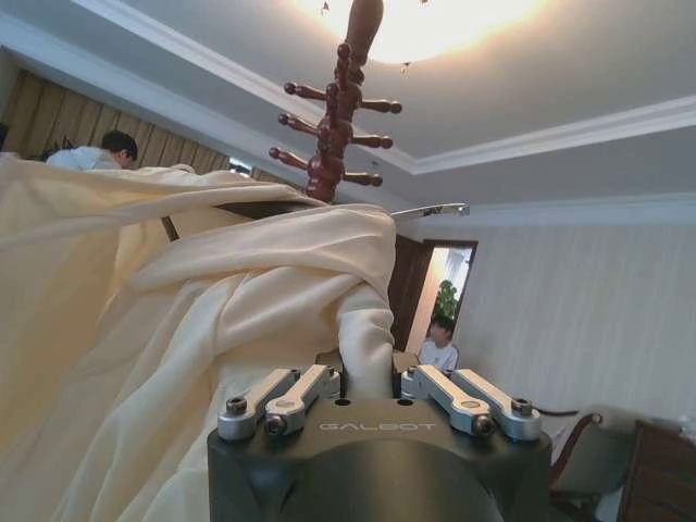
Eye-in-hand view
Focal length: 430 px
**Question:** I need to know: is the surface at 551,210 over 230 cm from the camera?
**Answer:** yes

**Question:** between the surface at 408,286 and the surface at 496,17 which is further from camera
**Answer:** surface at 408,286

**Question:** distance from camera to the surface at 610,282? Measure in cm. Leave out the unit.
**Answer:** 330

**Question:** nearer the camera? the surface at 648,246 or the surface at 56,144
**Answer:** surface at 648,246

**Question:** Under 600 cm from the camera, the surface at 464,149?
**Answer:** yes

